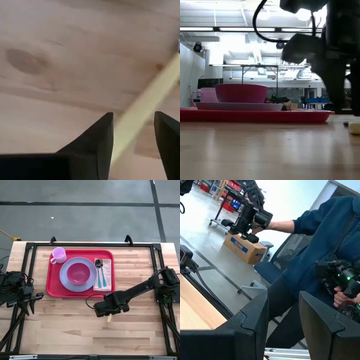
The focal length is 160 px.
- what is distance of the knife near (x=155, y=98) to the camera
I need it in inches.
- In this image, the depth of the knife near (x=155, y=98) is roughly 5 inches.
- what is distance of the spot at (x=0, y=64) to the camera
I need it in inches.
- In this image, the depth of the spot at (x=0, y=64) is roughly 6 inches.
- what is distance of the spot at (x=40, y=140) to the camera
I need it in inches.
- In this image, the depth of the spot at (x=40, y=140) is roughly 6 inches.
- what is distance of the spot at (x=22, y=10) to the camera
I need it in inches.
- In this image, the depth of the spot at (x=22, y=10) is roughly 5 inches.
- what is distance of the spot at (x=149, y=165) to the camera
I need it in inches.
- In this image, the depth of the spot at (x=149, y=165) is roughly 6 inches.
